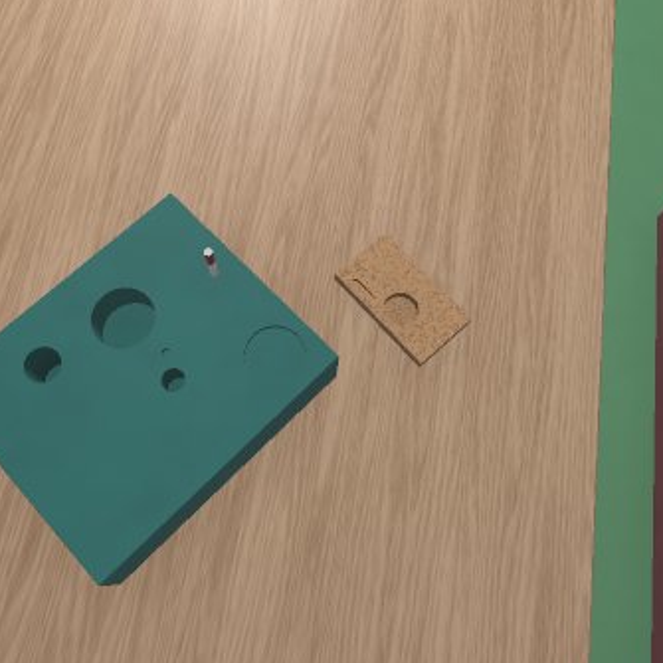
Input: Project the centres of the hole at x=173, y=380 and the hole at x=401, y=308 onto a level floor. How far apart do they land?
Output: 169 millimeters.
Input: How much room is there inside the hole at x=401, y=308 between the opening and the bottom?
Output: 9 millimeters.
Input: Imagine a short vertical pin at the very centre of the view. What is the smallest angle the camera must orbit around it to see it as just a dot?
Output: 18 degrees.
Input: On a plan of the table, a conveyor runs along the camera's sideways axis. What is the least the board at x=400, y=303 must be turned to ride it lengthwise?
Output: 48 degrees.
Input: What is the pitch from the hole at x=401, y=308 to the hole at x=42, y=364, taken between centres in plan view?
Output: 249 millimeters.
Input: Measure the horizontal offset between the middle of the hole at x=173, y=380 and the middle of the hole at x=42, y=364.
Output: 87 millimeters.
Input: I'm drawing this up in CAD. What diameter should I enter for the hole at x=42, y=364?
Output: 25 millimeters.
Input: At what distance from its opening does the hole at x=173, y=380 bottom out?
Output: 25 millimeters.
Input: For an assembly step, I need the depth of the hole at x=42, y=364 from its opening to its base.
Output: 43 millimeters.
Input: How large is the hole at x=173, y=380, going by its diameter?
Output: 16 millimeters.
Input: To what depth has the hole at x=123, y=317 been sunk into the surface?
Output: 30 millimeters.
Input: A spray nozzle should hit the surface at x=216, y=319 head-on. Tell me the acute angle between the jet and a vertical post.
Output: 0 degrees.
